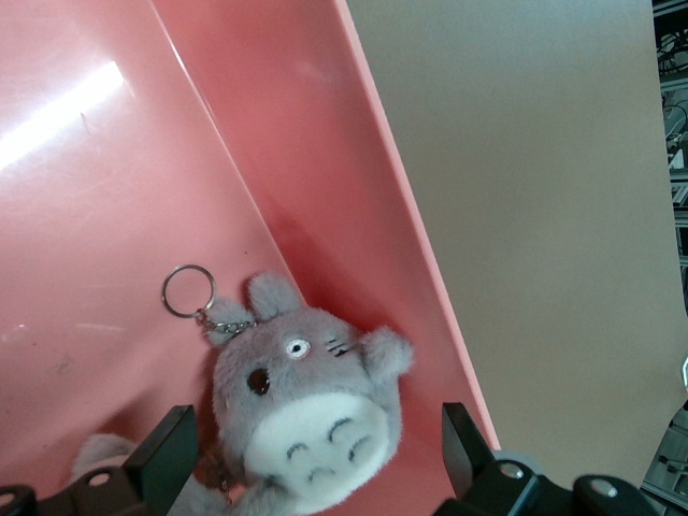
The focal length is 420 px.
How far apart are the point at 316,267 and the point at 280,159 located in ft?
0.177

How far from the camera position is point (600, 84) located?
0.399m

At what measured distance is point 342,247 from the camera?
17.4 centimetres

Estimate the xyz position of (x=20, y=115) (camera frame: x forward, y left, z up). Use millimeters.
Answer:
(146, 115, 51)

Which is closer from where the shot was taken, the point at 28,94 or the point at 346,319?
the point at 28,94

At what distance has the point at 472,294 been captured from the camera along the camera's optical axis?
1.033 feet

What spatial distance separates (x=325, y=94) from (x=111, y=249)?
0.353ft

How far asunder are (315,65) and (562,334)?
384 millimetres

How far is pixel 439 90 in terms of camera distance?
0.269 meters

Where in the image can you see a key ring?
(188, 290)

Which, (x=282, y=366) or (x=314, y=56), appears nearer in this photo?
(x=314, y=56)

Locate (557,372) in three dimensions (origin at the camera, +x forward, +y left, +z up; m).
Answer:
(0.412, -0.210, -0.112)

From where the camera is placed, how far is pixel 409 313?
16.6 cm

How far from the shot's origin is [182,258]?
0.185 metres

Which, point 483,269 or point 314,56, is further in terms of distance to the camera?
point 483,269

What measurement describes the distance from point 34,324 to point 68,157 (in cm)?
6.4

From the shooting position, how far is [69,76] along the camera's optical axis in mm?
153

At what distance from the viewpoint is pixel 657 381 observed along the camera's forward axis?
599 mm
